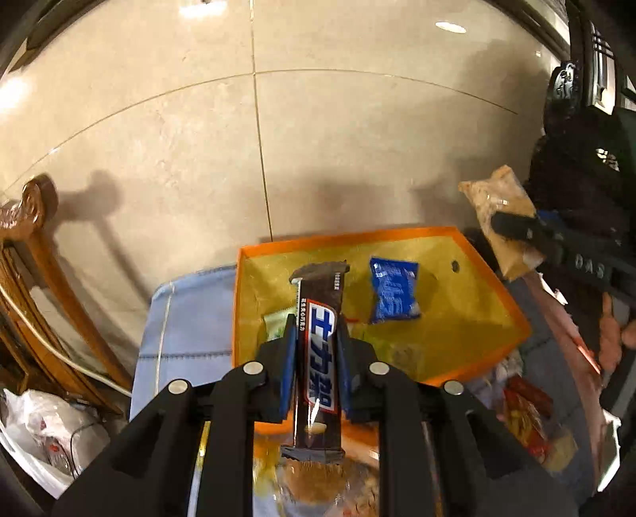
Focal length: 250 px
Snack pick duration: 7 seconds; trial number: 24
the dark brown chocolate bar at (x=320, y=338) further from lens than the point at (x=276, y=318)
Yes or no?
No.
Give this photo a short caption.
Gripper holding a chocolate bar
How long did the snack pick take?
The snack pick took 7 seconds.
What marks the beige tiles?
Thin dark lines run between the shiny beige tiles.
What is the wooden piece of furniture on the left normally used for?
Sitting on
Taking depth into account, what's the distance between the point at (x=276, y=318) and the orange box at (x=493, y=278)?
Approximately 0.328 meters.
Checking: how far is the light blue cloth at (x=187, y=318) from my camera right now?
I'd estimate 0.370 meters.
